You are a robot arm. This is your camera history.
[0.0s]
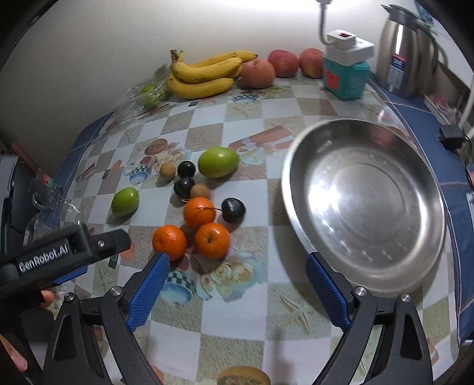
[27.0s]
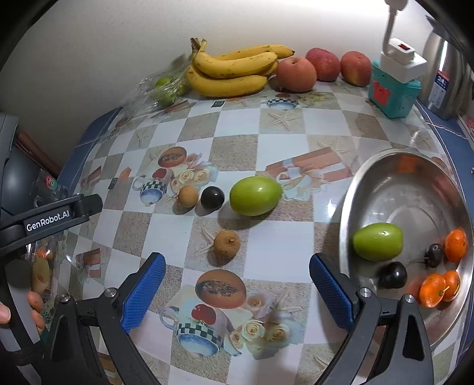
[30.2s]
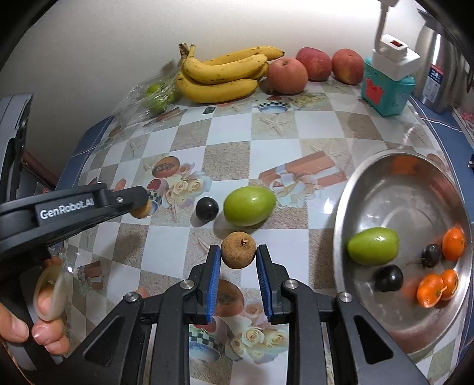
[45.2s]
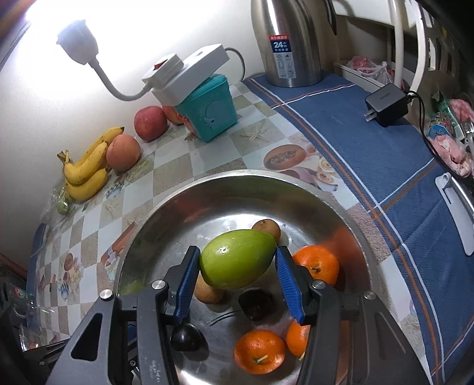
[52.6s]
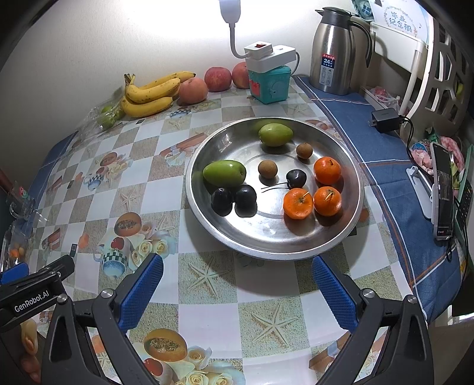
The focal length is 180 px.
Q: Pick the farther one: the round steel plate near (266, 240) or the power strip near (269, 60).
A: The power strip.
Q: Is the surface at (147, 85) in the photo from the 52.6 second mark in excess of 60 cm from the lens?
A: No.
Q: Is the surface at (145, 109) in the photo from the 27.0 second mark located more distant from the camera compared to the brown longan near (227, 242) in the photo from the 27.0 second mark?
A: Yes.
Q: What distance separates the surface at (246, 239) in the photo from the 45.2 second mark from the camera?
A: 11.2 cm.
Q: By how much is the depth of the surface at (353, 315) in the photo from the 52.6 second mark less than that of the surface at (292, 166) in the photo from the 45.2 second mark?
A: 14.2 cm.
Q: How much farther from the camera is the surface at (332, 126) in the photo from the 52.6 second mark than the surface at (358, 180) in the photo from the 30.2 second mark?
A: 15.7 cm.
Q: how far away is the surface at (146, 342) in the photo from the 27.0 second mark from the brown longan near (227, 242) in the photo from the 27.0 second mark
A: 16.6 cm.
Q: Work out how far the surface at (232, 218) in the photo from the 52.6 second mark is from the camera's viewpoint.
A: 22.5 cm.
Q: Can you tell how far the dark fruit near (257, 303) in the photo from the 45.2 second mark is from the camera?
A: 11.9 cm.
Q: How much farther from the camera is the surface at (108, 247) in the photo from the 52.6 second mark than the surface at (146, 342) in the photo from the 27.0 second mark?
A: 6.6 cm.
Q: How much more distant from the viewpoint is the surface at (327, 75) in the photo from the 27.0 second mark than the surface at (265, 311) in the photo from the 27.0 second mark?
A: 10.6 cm.
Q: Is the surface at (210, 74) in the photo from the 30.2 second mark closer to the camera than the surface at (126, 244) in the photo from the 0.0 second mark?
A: No.
